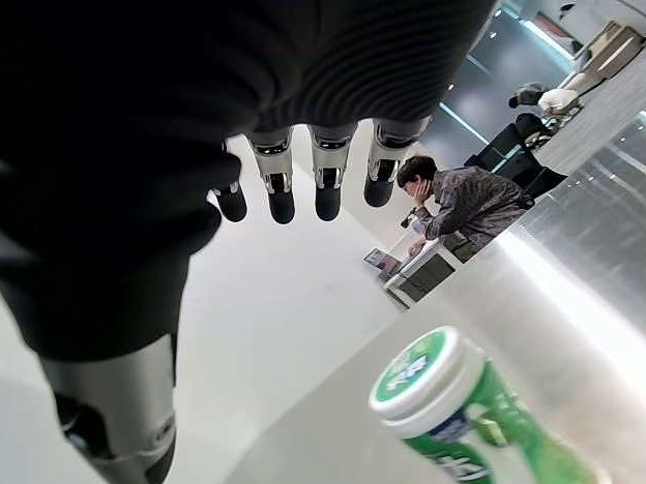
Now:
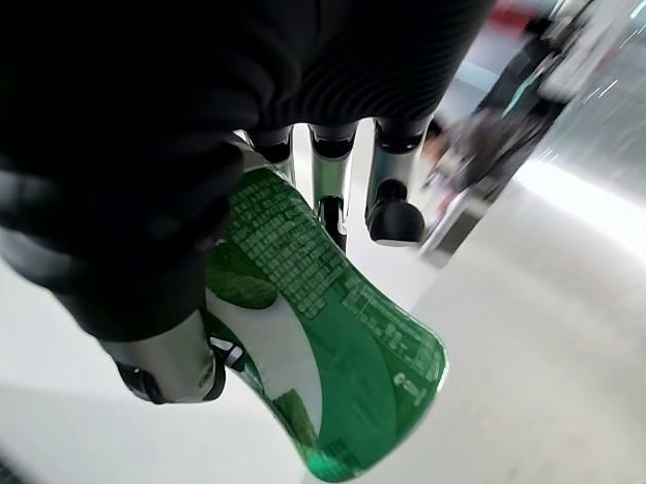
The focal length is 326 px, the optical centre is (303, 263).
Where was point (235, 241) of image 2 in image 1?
hidden
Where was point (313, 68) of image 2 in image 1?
on the gripper
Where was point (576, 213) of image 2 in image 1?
[561, 297]
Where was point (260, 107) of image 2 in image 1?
on the gripper
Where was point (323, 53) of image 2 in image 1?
on the gripper
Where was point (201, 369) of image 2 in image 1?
on the gripper
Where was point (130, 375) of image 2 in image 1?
on the gripper
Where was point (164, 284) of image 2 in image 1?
on the gripper
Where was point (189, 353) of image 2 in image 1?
on the gripper
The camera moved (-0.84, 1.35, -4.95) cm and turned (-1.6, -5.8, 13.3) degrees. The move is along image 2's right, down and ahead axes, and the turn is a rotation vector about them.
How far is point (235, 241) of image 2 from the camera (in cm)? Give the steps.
Same point in image 1: hidden, so can't triangulate
Estimated depth ≈ 16.3 cm
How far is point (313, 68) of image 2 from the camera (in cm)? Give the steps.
Same point in image 1: it moves with the camera, so can't triangulate
Estimated depth ≈ 8.2 cm
